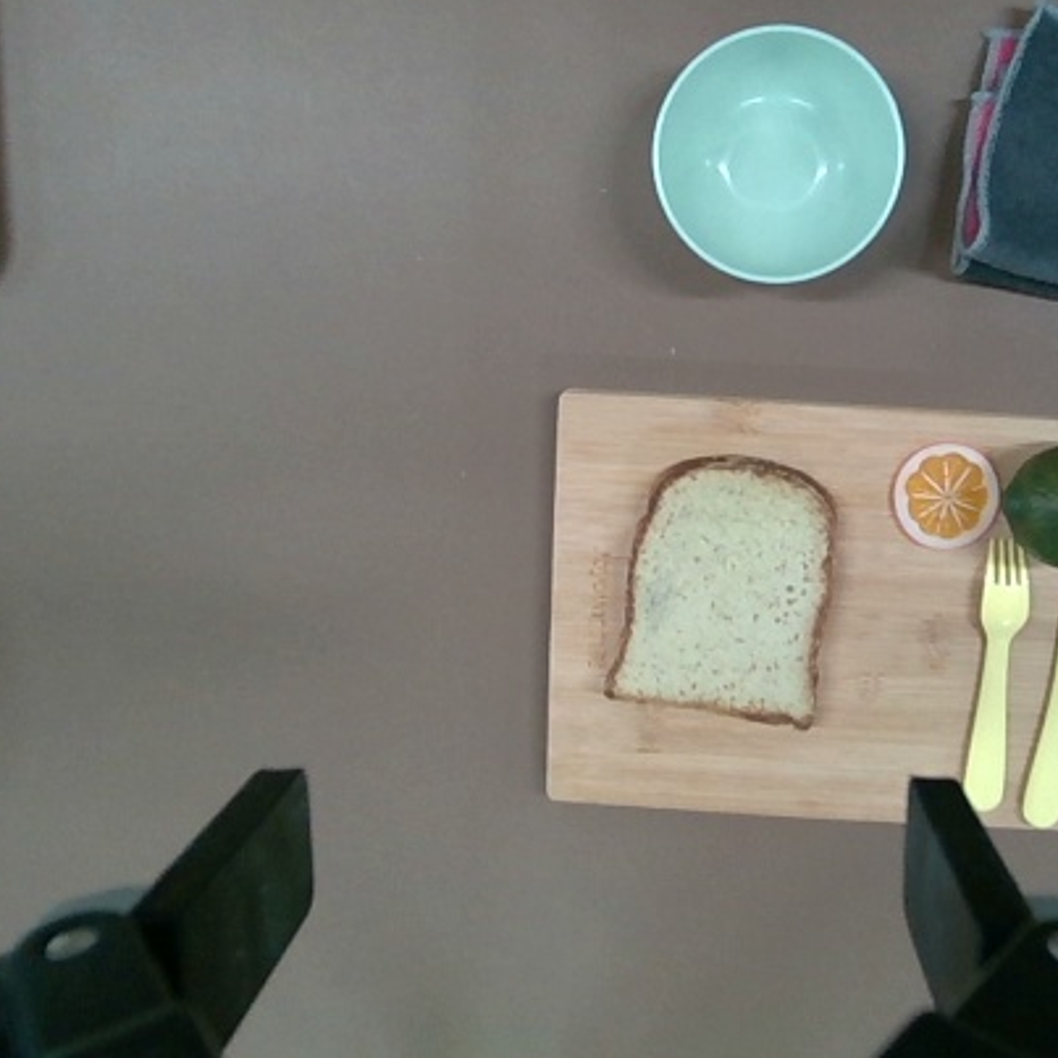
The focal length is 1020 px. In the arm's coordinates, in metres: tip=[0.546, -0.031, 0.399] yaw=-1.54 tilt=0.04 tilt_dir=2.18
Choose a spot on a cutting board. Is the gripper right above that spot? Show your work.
Cutting board: at (901, 631)
Where the gripper would land: (682, 442)
Error right in the image ≈ 0.119 m
Error up in the image ≈ -0.108 m
Image right, in the arm's axes = (cos(yaw), sin(yaw)) = (cos(-1.54), sin(-1.54)) = (0.031, -1.000)
Image up, in the arm's axes = (-sin(yaw), cos(yaw)) = (1.000, 0.031)
Move = error right · image right + error up · image up = 0.119 · (0.031, -1.000) + (-0.108) · (1.000, 0.031) = (-0.104, -0.122) m
Goal = tip + move = (0.546, -0.031) + (-0.104, -0.122) = (0.442, -0.153) m
Distance to move = √((-0.104)² + (-0.122)²) = 0.160 m
Lined up (within 0.02 m)? 0.160 ≥ 0.02, so no
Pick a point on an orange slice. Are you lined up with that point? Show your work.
Orange slice: at (949, 481)
Where the gripper would land: (682, 442)
Error right in the image ≈ 0.141 m
Error up in the image ≈ -0.022 m
Image right, in the arm's axes = (cos(yaw), sin(yaw)) = (cos(-1.54), sin(-1.54)) = (0.031, -1.000)
Image up, in the arm's axes = (-sin(yaw), cos(yaw)) = (1.000, 0.031)
Move = error right · image right + error up · image up = 0.141 · (0.031, -1.000) + (-0.022) · (1.000, 0.031) = (-0.018, -0.142) m
Goal = tip + move = (0.546, -0.031) + (-0.018, -0.142) = (0.528, -0.173) m
Distance to move = √((-0.018)² + (-0.142)²) = 0.143 m
Lined up (within 0.02 m)? 0.143 ≥ 0.02, so no
